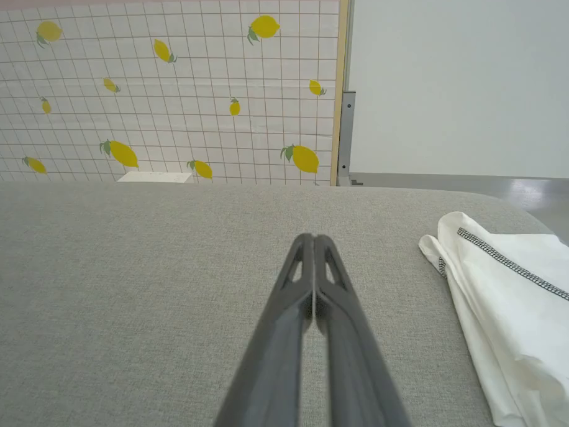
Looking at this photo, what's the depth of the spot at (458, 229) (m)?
0.299 meters
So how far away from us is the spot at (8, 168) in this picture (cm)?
111.0 centimeters
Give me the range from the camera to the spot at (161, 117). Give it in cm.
93.8 centimeters
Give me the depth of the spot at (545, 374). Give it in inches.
6.8 inches
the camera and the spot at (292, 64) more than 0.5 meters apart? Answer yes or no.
Yes
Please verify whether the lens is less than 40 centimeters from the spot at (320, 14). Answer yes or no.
No
